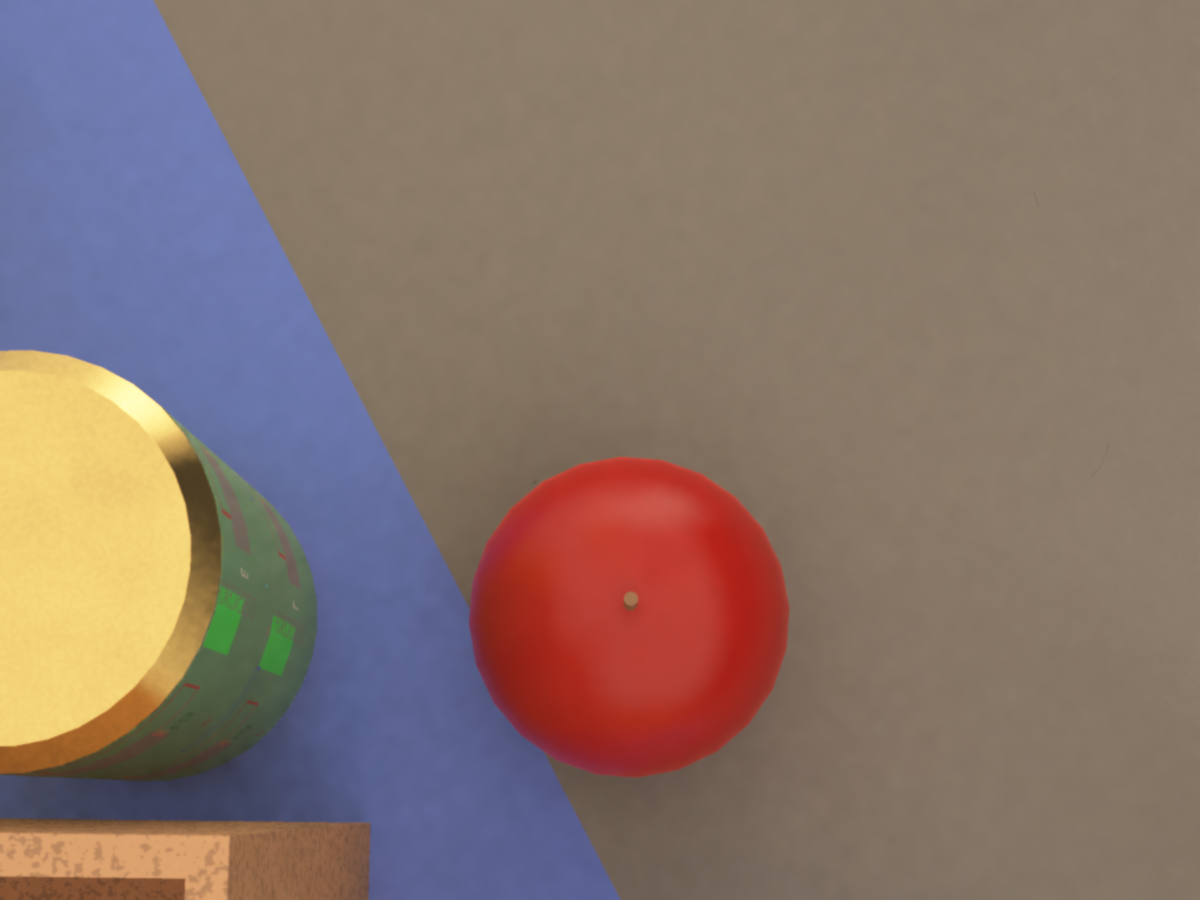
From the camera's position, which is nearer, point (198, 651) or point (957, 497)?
point (198, 651)

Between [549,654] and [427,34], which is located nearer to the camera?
[549,654]

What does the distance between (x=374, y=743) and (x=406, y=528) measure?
0.04 m

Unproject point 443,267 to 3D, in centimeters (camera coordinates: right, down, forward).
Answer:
(-3.3, -3.9, 46.9)

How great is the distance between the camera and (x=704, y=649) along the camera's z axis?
1.317ft

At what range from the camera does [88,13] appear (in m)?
0.48

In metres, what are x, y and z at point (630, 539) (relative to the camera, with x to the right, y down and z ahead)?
(0.006, 0.016, 0.403)

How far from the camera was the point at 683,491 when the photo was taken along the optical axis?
0.41 metres

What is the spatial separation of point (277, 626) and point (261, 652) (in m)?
0.01

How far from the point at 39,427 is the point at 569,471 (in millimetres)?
118

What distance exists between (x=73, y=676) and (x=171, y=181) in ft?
0.55

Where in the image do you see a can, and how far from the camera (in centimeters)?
[134,586], 33.5 centimeters

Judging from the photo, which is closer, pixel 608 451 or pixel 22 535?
pixel 22 535

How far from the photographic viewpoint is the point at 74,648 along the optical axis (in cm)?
33.4

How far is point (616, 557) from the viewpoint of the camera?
0.40 m

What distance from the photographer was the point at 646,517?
406 mm

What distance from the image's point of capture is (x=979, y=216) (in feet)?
1.54

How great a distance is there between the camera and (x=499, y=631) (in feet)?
1.34
